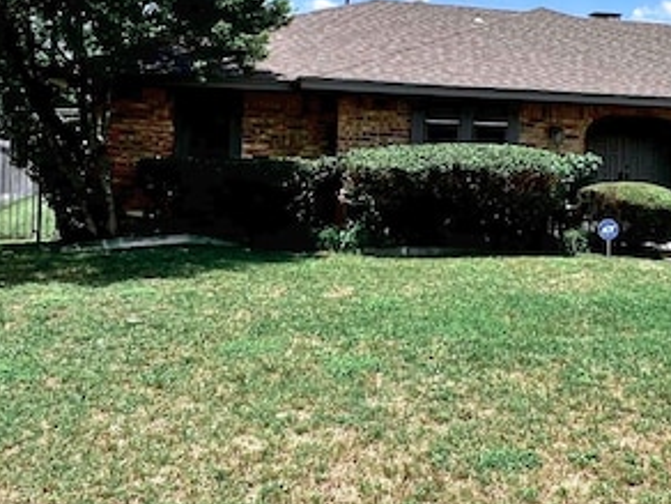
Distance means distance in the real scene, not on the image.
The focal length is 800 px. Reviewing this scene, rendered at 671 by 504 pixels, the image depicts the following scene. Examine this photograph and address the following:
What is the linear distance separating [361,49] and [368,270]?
564 centimetres

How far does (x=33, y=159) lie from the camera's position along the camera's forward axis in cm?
1165

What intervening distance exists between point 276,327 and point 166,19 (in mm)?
5211

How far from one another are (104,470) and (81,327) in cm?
270

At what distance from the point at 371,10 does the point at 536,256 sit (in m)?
8.01

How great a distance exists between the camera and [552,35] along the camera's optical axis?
15.7 metres

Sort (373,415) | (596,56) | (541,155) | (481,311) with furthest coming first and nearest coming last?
(596,56)
(541,155)
(481,311)
(373,415)

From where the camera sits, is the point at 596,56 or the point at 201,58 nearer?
the point at 201,58

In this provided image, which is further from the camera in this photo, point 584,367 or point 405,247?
point 405,247

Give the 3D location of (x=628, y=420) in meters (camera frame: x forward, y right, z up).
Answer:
(4.51, 1.68, -0.96)

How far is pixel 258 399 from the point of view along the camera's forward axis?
16.4 feet

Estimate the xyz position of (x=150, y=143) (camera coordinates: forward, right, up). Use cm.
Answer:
(1261, -272, 167)

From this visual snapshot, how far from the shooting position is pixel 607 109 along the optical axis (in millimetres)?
12968

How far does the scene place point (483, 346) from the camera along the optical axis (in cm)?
589

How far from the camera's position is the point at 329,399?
4.95m

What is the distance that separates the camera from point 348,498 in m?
3.78

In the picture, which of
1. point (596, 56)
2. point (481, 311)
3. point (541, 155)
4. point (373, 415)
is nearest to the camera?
point (373, 415)

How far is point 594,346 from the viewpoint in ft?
19.4

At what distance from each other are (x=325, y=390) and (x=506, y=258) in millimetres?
5619

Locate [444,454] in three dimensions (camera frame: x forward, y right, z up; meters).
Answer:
(4.17, 0.57, -1.02)

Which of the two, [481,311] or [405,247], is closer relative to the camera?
[481,311]

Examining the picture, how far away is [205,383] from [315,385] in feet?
2.26

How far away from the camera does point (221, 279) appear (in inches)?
338
